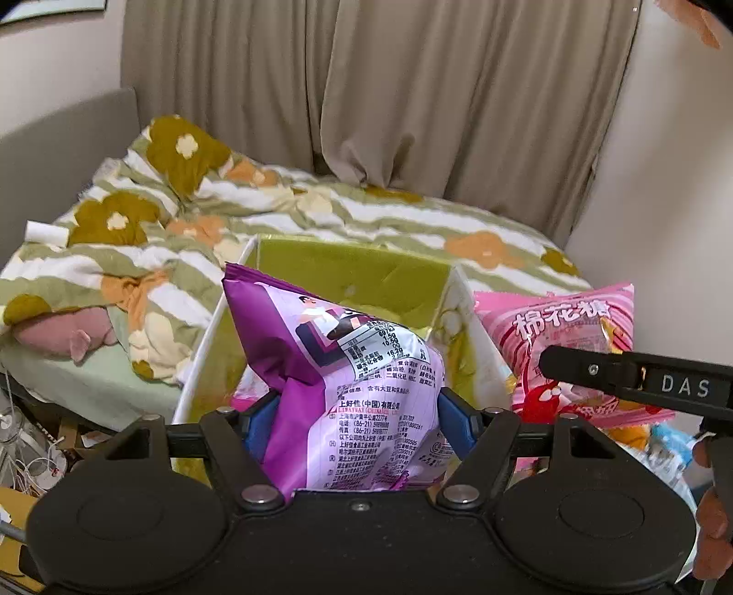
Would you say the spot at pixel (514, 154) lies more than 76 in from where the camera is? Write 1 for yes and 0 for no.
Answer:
0
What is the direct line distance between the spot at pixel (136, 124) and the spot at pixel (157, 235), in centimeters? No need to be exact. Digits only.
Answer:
83
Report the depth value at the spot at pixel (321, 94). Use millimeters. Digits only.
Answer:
1104
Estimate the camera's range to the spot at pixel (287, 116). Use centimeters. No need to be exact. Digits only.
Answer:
121
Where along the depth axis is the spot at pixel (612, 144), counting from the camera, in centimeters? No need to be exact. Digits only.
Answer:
107
